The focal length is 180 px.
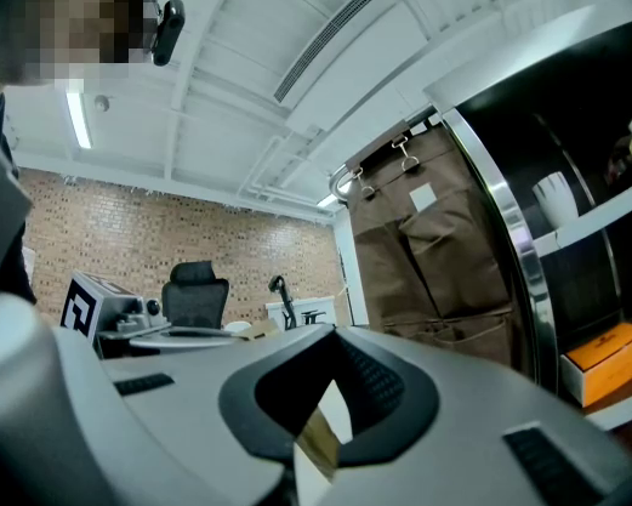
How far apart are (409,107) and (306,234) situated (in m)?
2.838

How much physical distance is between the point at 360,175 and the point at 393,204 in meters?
0.100

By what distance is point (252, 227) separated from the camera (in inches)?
123.06

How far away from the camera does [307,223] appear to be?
12.503 ft

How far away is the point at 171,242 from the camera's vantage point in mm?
2319

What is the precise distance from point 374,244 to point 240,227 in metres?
3.045

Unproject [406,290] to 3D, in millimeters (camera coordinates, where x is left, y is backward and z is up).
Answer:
(-154, -290, -67)

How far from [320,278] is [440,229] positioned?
3443 millimetres

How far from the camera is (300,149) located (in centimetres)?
247.6

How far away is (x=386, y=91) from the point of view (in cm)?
153.6

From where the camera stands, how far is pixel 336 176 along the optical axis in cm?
41.0

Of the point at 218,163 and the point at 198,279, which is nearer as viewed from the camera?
the point at 198,279

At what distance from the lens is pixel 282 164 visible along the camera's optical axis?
8.851 ft

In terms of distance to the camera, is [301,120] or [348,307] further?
[348,307]

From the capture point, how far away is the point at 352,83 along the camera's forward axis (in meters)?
1.345

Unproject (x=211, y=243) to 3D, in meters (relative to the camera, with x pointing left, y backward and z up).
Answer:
(1.602, -2.661, 0.122)

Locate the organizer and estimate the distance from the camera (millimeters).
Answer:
(433, 250), 219 millimeters

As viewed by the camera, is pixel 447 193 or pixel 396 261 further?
pixel 396 261
